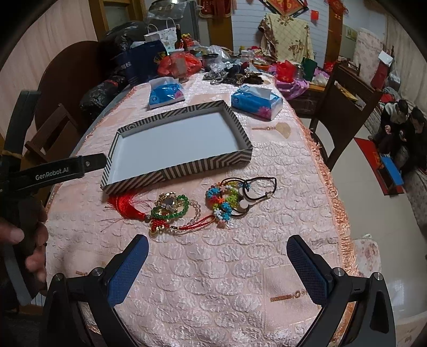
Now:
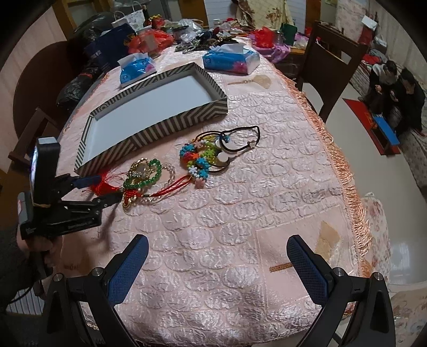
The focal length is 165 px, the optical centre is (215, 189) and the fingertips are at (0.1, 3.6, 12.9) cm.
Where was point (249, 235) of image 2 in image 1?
[258, 272]
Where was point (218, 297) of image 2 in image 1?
[226, 318]
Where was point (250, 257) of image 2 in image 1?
[256, 289]
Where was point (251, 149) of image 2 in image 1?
[268, 198]
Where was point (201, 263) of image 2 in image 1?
[216, 289]
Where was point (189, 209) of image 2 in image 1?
[210, 245]
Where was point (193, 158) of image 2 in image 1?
[218, 201]
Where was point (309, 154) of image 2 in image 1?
[315, 207]
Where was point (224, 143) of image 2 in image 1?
[246, 191]
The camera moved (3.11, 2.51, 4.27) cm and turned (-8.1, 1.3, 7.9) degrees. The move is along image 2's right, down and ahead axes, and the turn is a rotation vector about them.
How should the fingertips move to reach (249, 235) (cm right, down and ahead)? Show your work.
In image 1: (258, 272)
Lens distortion: too large to triangulate
Depth ≈ 18.9 cm
Right of the camera ≈ 4.2 cm
Down from the camera ≈ 5.6 cm
Offset = (right, down, depth) − fingertips = (4.2, 5.6, 18.9) − (0.1, 3.6, 12.9) = (4.1, 2.0, 6.0) cm
Would closing now pinch that exact spot? no
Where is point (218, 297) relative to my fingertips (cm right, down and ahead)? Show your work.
In image 1: (226, 318)
Lens distortion: too large to triangulate
Depth ≈ 16.2 cm
Right of the camera ≈ 0.5 cm
Down from the camera ≈ 12.6 cm
Offset = (right, down, depth) − fingertips = (0.5, 12.6, 16.2) − (0.1, 3.6, 12.9) = (0.4, 9.0, 3.3) cm
Would closing now pinch that exact spot? no
